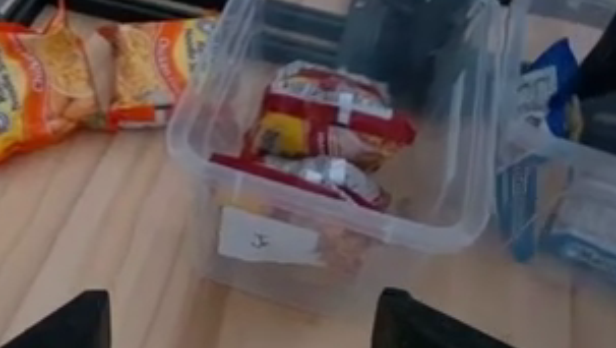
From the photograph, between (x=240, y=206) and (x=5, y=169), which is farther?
(x=5, y=169)

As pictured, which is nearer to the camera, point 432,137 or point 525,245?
point 432,137

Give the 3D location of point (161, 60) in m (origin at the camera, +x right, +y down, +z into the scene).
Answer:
(-0.132, -0.102, 0.582)

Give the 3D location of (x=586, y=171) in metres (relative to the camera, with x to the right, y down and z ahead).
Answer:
(0.179, 0.000, 0.469)

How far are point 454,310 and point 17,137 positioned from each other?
0.37 metres

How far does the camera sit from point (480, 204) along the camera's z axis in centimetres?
39.1

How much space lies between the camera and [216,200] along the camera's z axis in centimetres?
40.5

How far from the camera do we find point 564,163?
1.510ft

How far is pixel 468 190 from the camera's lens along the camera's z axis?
40.0 cm

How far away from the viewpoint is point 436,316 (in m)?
0.10

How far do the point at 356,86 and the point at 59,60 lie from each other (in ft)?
0.84

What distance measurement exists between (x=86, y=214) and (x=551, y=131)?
35.2cm

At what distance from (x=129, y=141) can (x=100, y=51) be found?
92mm

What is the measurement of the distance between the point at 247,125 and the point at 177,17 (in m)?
0.22

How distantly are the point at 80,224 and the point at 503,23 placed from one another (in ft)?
1.14

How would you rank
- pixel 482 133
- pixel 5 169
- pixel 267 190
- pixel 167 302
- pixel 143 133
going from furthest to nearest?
1. pixel 143 133
2. pixel 5 169
3. pixel 167 302
4. pixel 482 133
5. pixel 267 190

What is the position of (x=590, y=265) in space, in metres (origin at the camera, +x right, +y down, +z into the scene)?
(0.218, 0.073, 0.560)

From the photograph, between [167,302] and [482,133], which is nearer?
[482,133]

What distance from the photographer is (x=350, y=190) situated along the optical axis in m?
0.43

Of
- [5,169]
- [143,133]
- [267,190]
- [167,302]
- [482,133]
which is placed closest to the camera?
[267,190]

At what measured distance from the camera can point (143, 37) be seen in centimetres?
59.1

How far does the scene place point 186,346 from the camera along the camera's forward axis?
45.4 cm

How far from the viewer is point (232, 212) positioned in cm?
41.0
